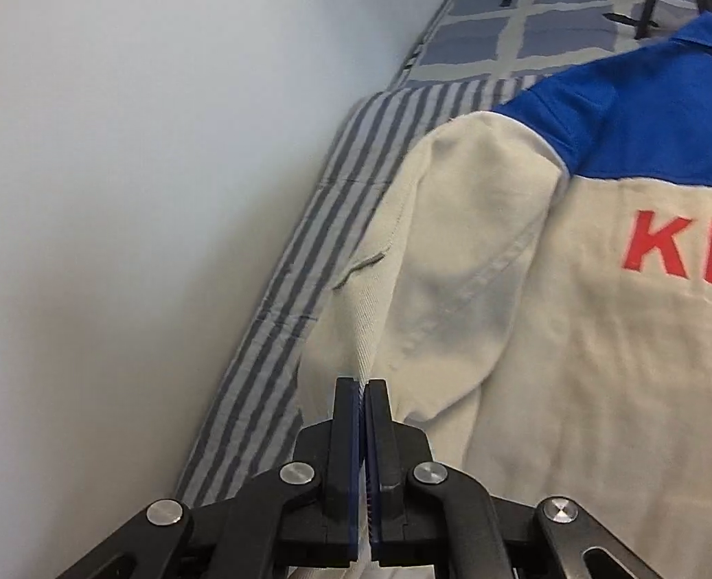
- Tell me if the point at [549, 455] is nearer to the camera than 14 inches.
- yes
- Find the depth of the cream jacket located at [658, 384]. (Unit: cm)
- About 18.3 centimeters.
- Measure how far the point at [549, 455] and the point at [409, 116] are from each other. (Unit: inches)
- The distance is about 13.5 inches.
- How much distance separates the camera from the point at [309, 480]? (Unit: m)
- It's about 0.075 meters away.
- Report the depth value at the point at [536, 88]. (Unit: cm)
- I'd say 29.7 centimeters.
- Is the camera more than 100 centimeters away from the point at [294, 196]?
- no
